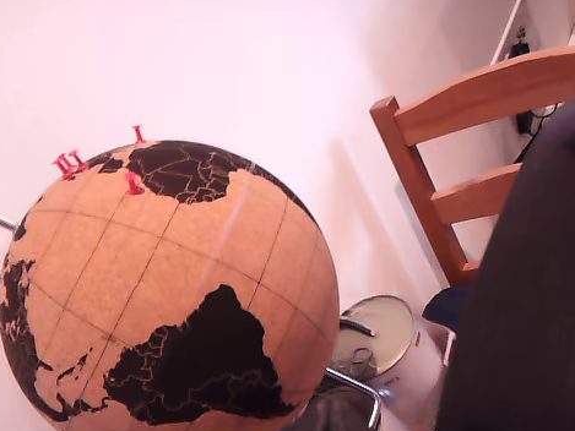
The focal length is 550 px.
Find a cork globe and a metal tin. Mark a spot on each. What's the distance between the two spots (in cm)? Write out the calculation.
Cork globe: pixel (167, 303), depth ≈ 30.8 cm
Metal tin: pixel (381, 338), depth ≈ 51.8 cm
Difference across the image ≈ 15.3 cm
Depth difference = 51.8 - 30.8 = 21.0 cm
Straight-line distance = sqrt(difference across the image^2 + depth difference^2) = sqrt(15.3^2 + 21.0^2) = 26.0 cm
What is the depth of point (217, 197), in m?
0.335
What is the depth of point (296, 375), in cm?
36.1
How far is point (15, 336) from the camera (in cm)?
33.4
